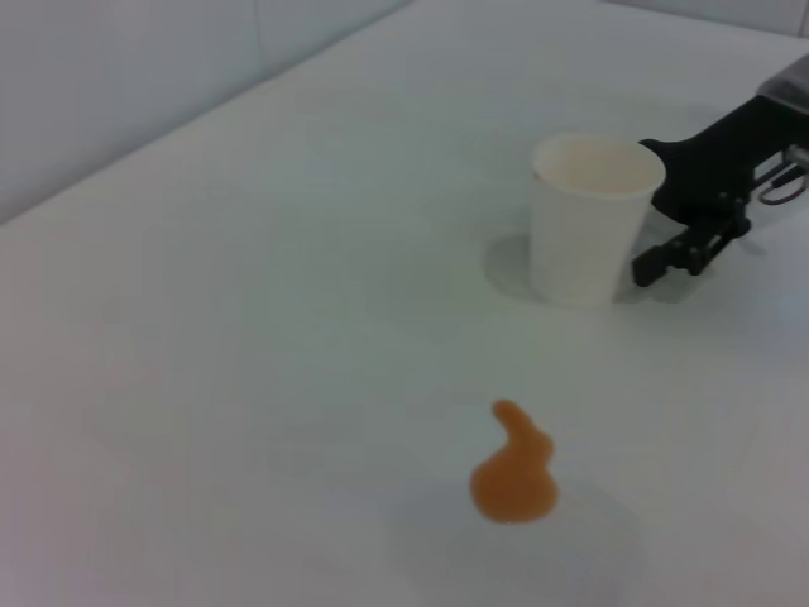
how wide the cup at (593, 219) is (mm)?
60
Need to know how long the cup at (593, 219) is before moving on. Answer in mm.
98
